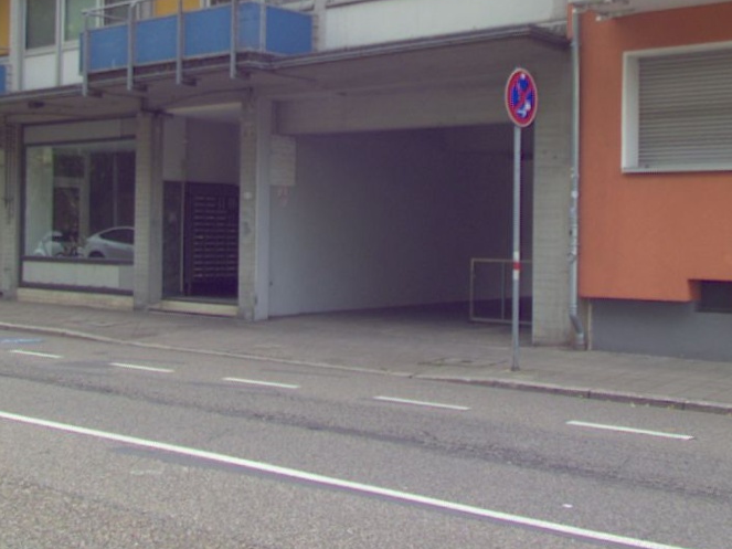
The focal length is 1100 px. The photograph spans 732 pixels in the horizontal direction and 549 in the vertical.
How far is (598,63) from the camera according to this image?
1295 centimetres

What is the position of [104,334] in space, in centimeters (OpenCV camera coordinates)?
(-382, 84, 1599)

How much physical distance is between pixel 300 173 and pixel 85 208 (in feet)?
22.5

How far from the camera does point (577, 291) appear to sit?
13.0m

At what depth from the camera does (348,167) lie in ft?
61.2

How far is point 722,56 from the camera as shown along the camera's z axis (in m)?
12.4

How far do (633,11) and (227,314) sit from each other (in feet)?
26.8

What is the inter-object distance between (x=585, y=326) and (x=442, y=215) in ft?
25.7

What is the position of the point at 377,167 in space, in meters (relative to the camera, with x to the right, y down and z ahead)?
(0.19, -1.83, 19.28)

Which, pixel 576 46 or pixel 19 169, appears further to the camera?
pixel 19 169

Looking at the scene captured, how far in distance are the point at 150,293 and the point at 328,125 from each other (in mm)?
4425

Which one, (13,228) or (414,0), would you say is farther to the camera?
(13,228)

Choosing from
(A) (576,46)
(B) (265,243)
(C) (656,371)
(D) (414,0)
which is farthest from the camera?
(B) (265,243)

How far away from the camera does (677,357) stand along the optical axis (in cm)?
1264

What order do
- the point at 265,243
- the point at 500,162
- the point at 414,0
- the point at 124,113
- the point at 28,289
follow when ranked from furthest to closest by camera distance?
the point at 500,162 > the point at 28,289 > the point at 124,113 > the point at 265,243 > the point at 414,0

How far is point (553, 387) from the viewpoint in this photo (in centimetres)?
1088

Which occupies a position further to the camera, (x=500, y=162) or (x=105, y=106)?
(x=500, y=162)

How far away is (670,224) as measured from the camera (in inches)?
491

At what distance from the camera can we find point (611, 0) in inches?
460

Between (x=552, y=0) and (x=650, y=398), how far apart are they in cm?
547

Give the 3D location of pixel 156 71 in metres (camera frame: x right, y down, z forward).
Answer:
(-3.13, -2.95, 16.22)

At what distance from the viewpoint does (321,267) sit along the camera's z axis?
18.2m

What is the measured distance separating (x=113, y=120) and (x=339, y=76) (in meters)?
5.63
